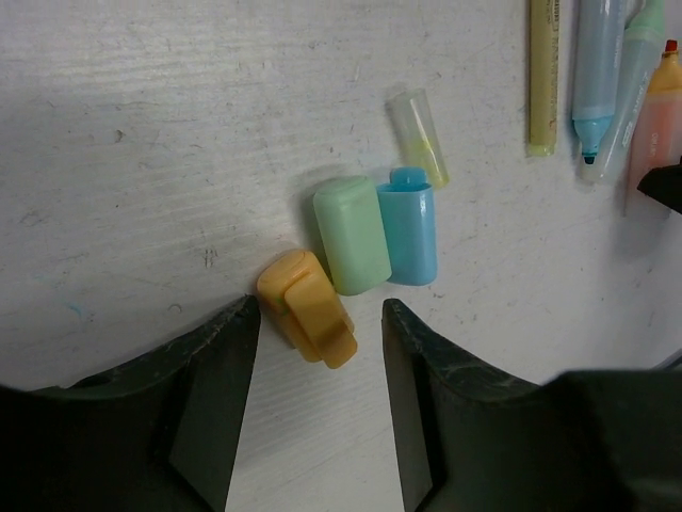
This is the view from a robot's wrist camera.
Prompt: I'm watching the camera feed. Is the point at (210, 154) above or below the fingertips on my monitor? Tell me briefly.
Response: In the picture, the point at (210, 154) is above the fingertips.

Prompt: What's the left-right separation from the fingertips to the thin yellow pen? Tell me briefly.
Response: My estimate is 99 mm to the right.

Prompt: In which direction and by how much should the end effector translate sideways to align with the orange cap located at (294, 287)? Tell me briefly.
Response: 7 mm to the left.

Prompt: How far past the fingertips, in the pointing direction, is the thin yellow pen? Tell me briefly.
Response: Looks like 104 mm.

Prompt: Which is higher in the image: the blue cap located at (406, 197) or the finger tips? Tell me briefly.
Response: In the image, the blue cap located at (406, 197) appears higher than the finger tips.

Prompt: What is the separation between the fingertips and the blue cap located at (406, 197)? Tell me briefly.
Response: 51 mm in a straight line.

